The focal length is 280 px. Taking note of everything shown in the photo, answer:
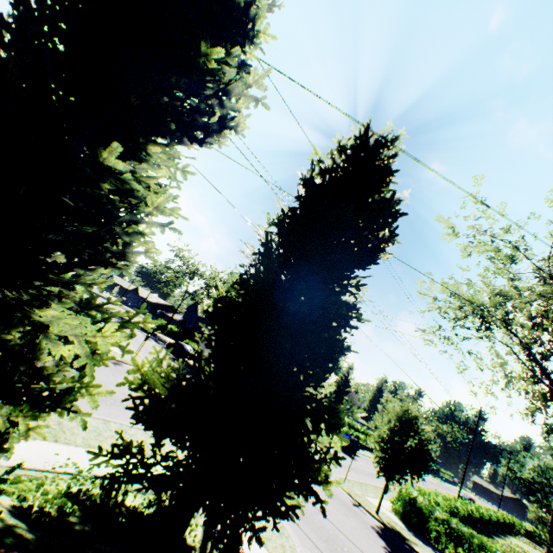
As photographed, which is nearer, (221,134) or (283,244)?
(221,134)

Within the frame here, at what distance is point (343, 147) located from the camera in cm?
794

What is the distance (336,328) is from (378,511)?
16.4m

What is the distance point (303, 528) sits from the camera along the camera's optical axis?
947 centimetres

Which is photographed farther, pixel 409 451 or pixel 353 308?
pixel 409 451

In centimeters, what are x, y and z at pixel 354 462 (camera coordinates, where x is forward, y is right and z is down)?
(2830, 800, 1906)

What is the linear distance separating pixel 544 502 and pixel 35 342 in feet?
300

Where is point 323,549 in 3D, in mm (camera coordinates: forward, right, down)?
(8859, 1509, 8735)

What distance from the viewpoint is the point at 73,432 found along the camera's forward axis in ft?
25.0

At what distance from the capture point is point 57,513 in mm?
4703

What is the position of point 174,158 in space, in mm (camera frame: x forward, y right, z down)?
(4602, -1690, -1963)

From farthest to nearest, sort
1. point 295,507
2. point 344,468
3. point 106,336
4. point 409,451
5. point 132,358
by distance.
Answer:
point 344,468, point 409,451, point 132,358, point 295,507, point 106,336

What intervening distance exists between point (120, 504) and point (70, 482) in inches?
44.3

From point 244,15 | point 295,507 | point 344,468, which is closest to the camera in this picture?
point 244,15

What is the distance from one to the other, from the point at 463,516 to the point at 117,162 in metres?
37.9

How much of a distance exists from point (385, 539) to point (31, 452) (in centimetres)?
1466

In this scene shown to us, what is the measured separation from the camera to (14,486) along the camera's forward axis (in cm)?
495

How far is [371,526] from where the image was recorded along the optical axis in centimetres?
1316

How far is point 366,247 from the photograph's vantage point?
736cm

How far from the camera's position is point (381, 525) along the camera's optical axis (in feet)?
46.3

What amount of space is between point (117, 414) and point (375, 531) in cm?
1273

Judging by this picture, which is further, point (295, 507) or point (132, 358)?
point (132, 358)

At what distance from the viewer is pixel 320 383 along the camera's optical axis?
667 cm
